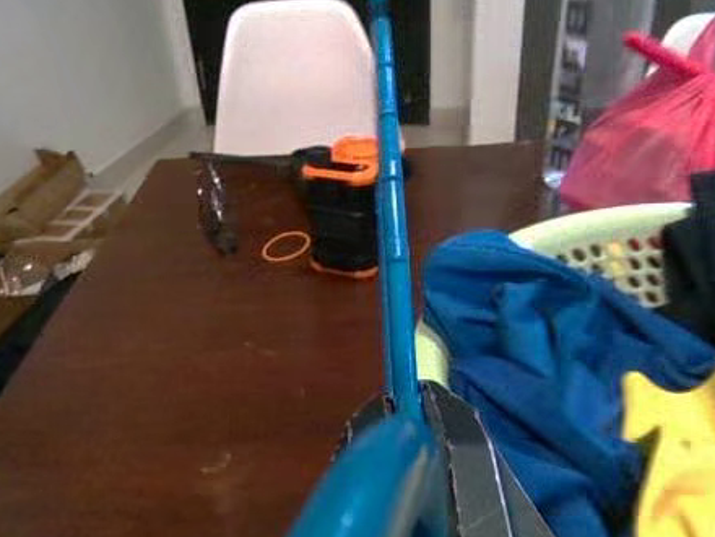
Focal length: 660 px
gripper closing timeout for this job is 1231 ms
Question: Do you think the dark wooden table located at <125, 453> or the surface at <710, 427> is closer to the camera?
Answer: the surface at <710, 427>

Question: Depth of the surface at <446, 342> from the viewer?
Answer: approximately 25.1 cm

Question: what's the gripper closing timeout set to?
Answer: it's set to 1231 ms.

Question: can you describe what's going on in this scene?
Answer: a blue hanger is sticking up close to the camera, over a dark brown table. a basket of clothes sits on the right, and a black and orange container is further back near an orange ring. behind the table there's a white chair, with some cardboard on the left and a pink plastic bag on the right.

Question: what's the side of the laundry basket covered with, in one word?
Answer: holes

Question: Can you tell me whether the surface at <400, 391> or the surface at <145, 191> is closer to the camera?
Answer: the surface at <400, 391>

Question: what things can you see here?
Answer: there's a blue hanger, a brown table, a basket of clothes, a black and orange container, an orange ring, a white chair, a pink bag and some cardboard.

